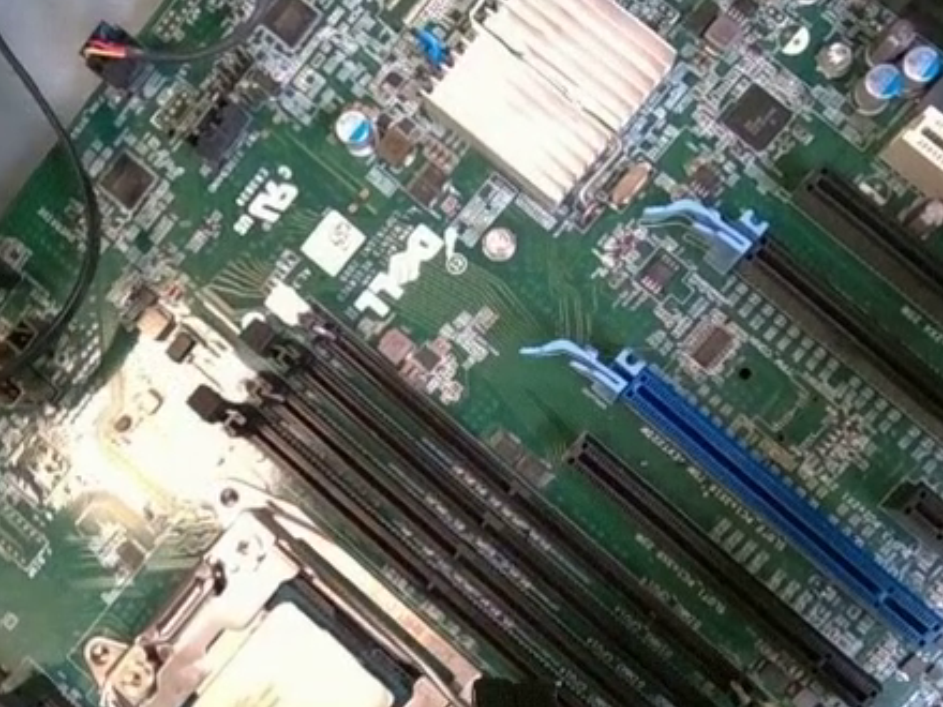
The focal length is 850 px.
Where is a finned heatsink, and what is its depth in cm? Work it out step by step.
Location: (558, 67)
Opposite edges: (486, 156), (610, 0)
Size in the image = √((610 − 486)² + (156 − 0)²) = 199 px
Actual size ≈ 4.4 cm
Distance = focal length × actual size ÷ size in the image = 850 × 4.4 ÷ 199 = 18.8 cm
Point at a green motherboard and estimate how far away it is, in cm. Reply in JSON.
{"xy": [61, 515], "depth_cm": 22.1}
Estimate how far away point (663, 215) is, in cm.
18.3
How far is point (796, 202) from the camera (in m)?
0.194
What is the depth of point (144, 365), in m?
0.216
